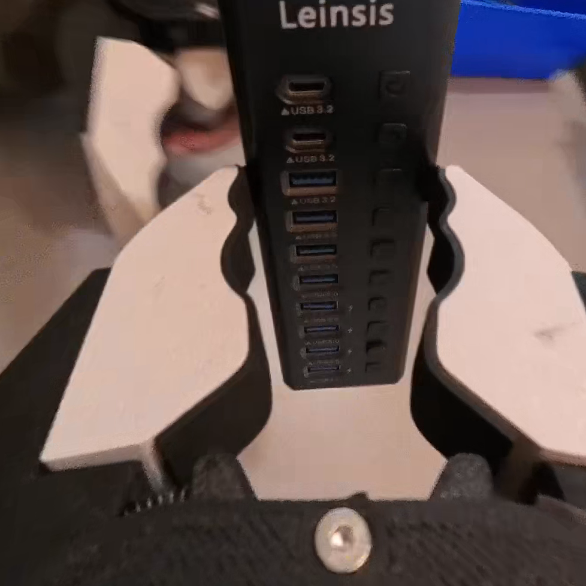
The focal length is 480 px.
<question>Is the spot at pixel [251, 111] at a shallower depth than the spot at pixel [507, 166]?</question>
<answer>yes</answer>
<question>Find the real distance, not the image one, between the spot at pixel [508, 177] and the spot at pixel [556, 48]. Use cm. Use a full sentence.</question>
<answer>Going straight from the spot at pixel [508, 177] to the spot at pixel [556, 48] covers 14.4 cm.</answer>
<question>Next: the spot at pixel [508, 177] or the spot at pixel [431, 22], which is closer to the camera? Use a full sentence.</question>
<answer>Checking the spot at pixel [508, 177] against the spot at pixel [431, 22], the one with less depth is the spot at pixel [431, 22].</answer>
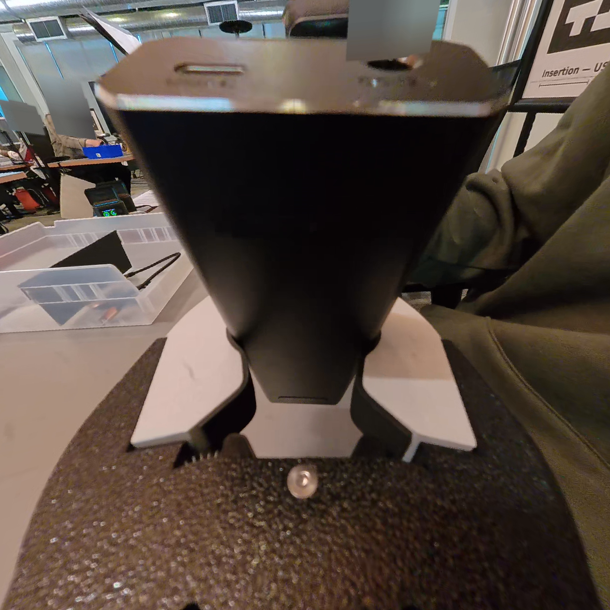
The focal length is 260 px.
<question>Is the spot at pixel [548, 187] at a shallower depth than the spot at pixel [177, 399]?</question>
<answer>no</answer>
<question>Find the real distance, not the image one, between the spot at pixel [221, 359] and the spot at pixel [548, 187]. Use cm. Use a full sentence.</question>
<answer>Going straight from the spot at pixel [221, 359] to the spot at pixel [548, 187] covers 35.0 cm.</answer>
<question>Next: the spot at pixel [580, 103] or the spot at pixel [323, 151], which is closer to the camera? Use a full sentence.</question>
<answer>Checking the spot at pixel [580, 103] against the spot at pixel [323, 151], the one with less depth is the spot at pixel [323, 151].</answer>
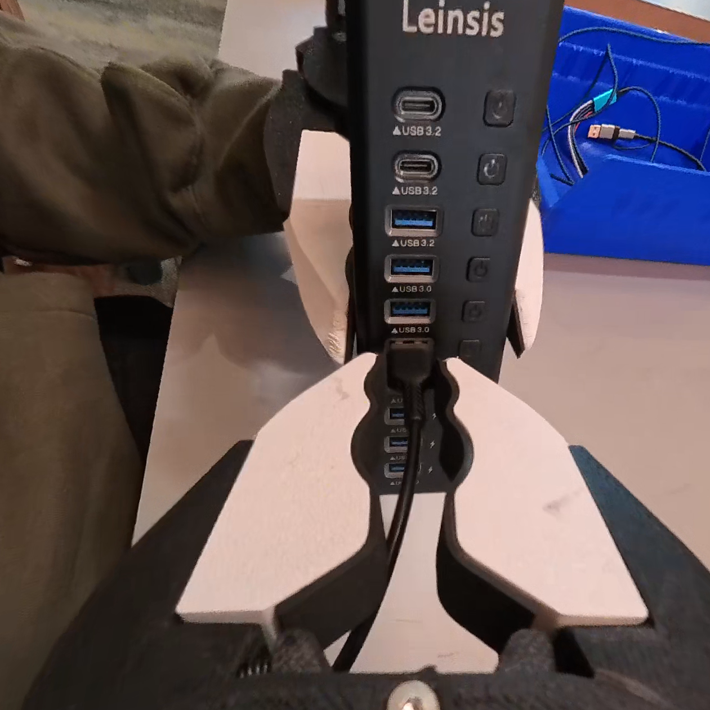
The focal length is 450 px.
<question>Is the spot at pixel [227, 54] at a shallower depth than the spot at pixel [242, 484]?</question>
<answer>no</answer>
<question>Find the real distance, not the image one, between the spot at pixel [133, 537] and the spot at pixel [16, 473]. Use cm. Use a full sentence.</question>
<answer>Going straight from the spot at pixel [133, 537] to the spot at pixel [16, 473] covers 5.8 cm.</answer>
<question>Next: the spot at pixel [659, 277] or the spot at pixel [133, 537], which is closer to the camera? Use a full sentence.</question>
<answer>Checking the spot at pixel [659, 277] against the spot at pixel [133, 537], the one with less depth is the spot at pixel [133, 537].</answer>
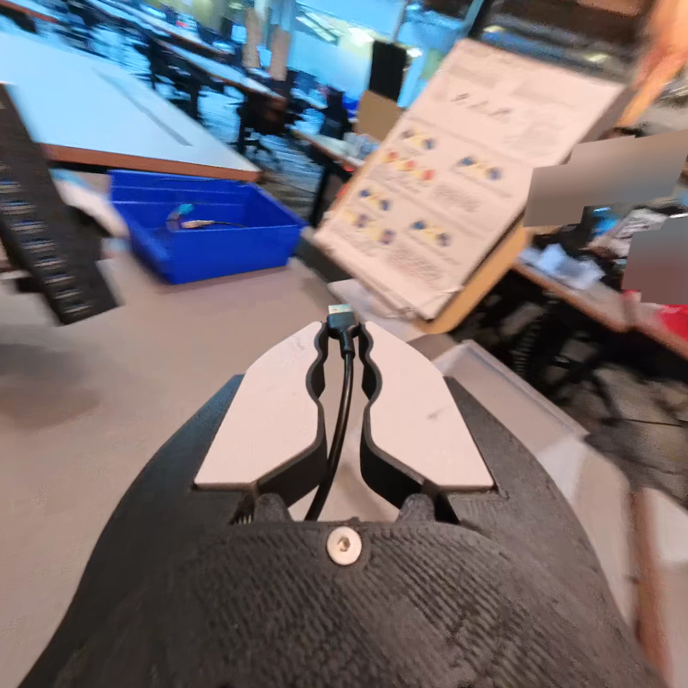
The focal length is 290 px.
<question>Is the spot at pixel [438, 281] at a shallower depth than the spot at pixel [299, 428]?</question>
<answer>no</answer>
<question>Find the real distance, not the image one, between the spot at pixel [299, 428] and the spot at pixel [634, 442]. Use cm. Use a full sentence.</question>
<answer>Going straight from the spot at pixel [299, 428] to the spot at pixel [634, 442] covers 285.9 cm.</answer>
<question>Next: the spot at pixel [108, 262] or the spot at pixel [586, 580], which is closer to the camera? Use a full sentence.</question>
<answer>Checking the spot at pixel [108, 262] against the spot at pixel [586, 580], the one with less depth is the spot at pixel [586, 580].</answer>
